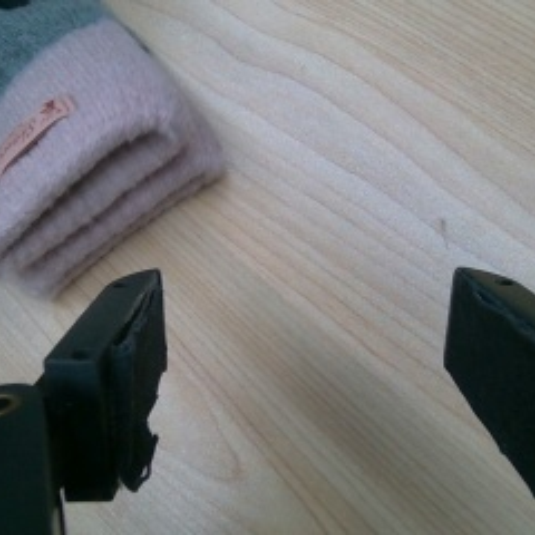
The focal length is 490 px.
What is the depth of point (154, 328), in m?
0.09
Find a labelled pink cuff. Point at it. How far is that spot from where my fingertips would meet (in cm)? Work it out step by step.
Where the fingertips would meet: at (302, 295), depth ≈ 11.2 cm
Labelled pink cuff: at (121, 152), depth ≈ 15.0 cm
Forward = object depth − fingertip depth = 15.0 − 11.2 = 3.8 cm
Right of the fingertips ≈ -5.3 cm
Down from the fingertips ≈ -4.2 cm
Distance = √(forward² + right² + down²) = √(3.8² + (-5.3)² + (-4.2)²) = 7.8 cm
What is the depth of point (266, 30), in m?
0.18
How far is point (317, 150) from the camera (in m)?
0.17
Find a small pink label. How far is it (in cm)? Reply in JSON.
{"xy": [56, 108], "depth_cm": 14.9}
